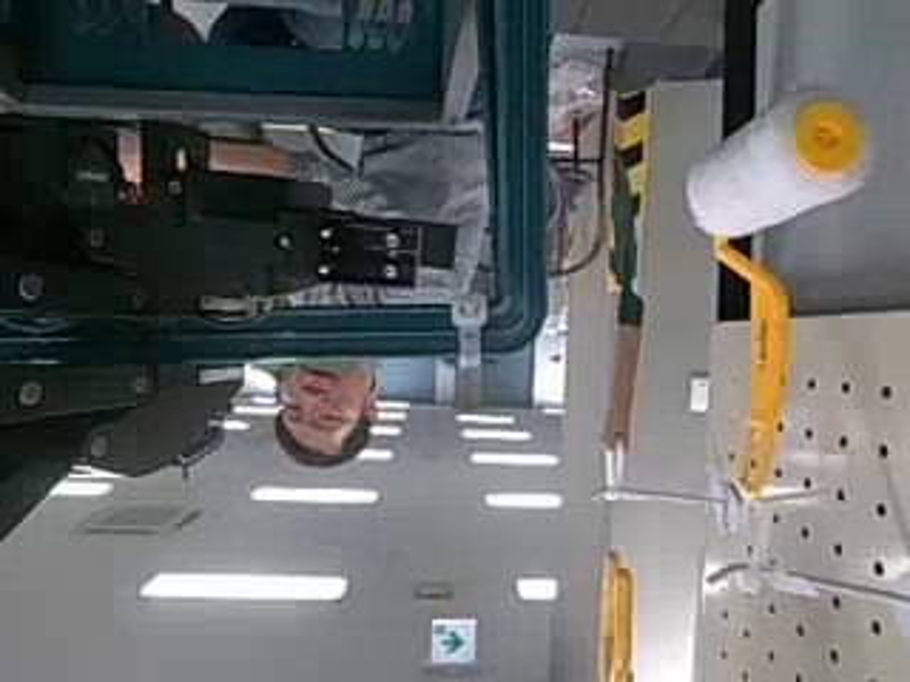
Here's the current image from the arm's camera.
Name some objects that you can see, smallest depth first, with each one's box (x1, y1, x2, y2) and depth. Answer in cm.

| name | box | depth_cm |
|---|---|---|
| yellow tool handle | [714, 239, 791, 500] | 26.1 |
| ceiling light | [515, 577, 557, 602] | 371.9 |
| ceiling light | [139, 574, 347, 602] | 392.7 |
| ceiling light | [483, 494, 563, 509] | 443.0 |
| ceiling light | [250, 486, 378, 506] | 474.2 |
| ceiling light | [469, 452, 560, 466] | 487.8 |
| ceiling light | [461, 429, 532, 443] | 509.3 |

